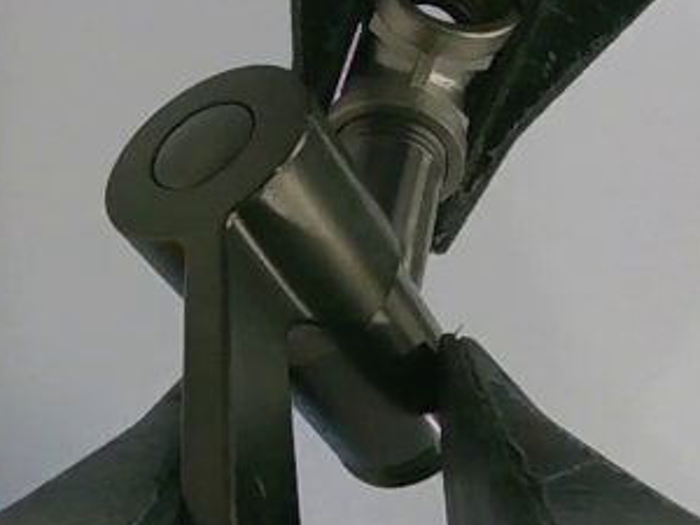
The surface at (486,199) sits 74.9 centimeters from the camera.
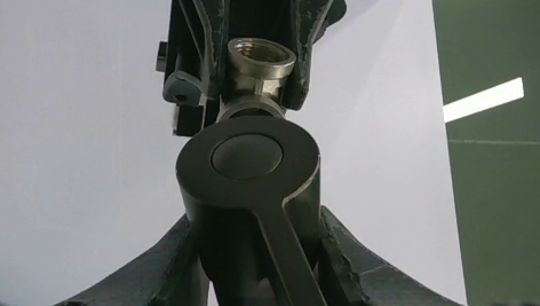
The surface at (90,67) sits 84.1 centimeters from the camera.
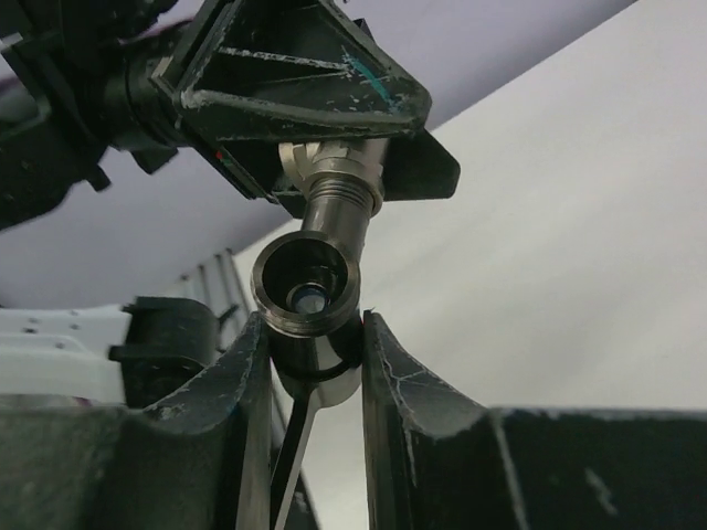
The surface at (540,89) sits 63.3 centimeters from the camera.
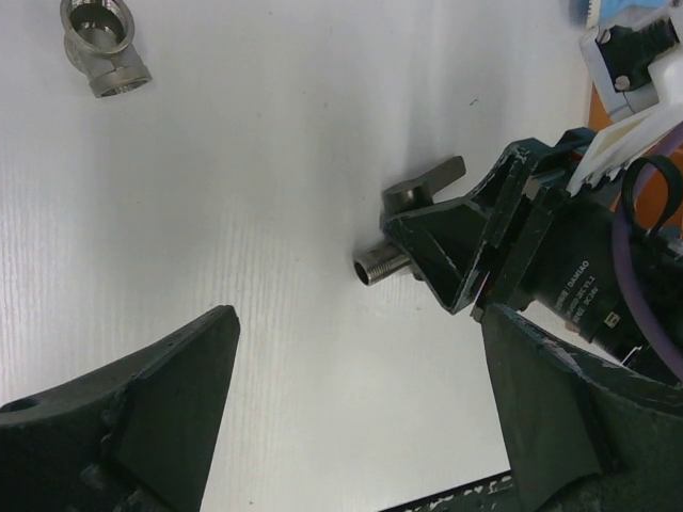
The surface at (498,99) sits 35.1 centimeters from the camera.
